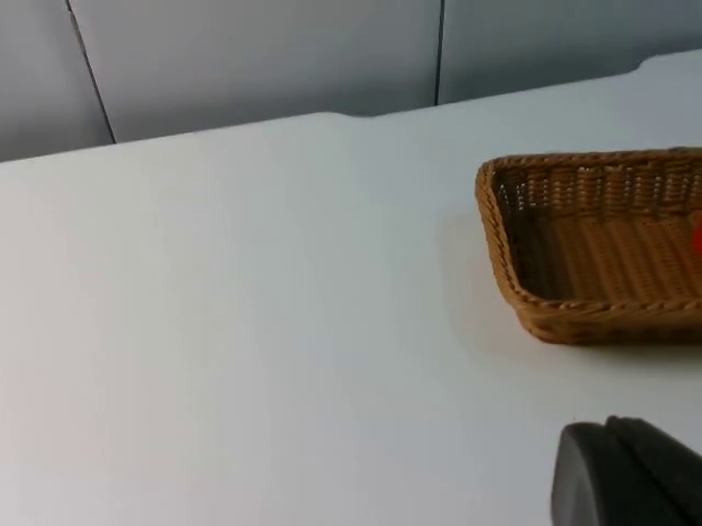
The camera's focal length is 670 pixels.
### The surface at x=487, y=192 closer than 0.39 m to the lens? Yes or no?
No.

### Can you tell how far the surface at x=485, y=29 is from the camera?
0.813 m.

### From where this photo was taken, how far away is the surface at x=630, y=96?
0.790 m.

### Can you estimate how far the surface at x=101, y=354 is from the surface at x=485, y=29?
0.576 m.

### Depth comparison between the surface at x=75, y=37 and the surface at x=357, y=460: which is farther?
The surface at x=75, y=37.

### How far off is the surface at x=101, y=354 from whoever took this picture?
0.540 m.

